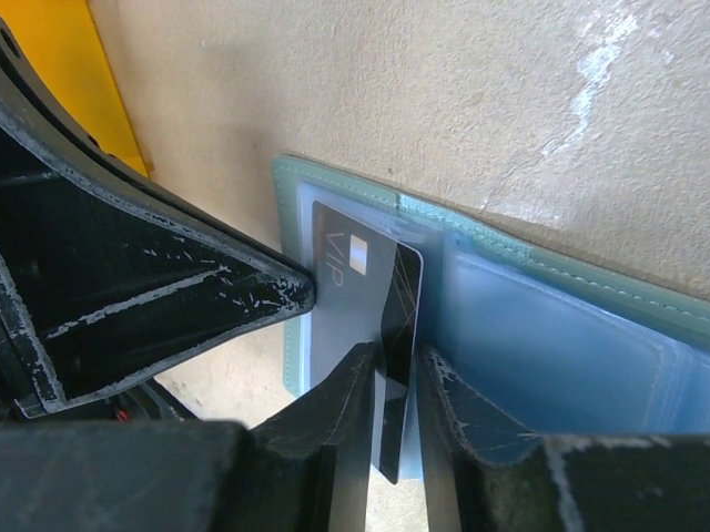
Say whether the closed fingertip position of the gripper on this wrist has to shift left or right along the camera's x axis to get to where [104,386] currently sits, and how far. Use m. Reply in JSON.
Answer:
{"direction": "left", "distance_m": 0.083}

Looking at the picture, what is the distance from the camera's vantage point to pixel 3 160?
0.396 ft

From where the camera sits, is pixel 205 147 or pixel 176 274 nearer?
pixel 176 274

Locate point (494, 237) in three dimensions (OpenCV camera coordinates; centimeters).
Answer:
(3.6, -0.7, 12.0)

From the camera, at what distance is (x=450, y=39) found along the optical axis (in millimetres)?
112

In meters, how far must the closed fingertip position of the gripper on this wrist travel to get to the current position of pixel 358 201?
0.050

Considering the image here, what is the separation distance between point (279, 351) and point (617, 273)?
0.530ft

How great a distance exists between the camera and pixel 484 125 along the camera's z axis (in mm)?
113

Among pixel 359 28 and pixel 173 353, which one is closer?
pixel 359 28

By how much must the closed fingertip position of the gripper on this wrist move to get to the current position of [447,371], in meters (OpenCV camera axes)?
(0.009, -0.004, -0.037)

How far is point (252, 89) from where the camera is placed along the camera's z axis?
0.175 metres

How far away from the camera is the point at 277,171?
18.0cm

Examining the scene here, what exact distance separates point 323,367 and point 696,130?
149mm

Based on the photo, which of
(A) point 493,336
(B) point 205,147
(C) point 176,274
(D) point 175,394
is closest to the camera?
(A) point 493,336

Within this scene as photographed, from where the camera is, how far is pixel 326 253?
0.169 metres

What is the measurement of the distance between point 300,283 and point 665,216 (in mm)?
113

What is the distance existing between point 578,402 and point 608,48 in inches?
3.19

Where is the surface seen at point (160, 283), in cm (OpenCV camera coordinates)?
(-5.7, 0.5, 14.9)

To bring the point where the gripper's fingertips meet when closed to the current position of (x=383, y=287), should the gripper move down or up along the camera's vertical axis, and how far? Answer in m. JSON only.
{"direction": "up", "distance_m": 0.022}

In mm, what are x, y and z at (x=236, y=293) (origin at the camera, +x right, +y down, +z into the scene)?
(-38, 9, 161)

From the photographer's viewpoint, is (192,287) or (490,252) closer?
(490,252)

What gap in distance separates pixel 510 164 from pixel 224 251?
90 millimetres

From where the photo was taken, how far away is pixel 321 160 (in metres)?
0.160

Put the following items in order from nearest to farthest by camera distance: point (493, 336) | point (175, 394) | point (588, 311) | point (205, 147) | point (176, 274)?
point (588, 311) → point (493, 336) → point (176, 274) → point (205, 147) → point (175, 394)

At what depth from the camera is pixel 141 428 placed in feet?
0.115

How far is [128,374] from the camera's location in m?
0.146
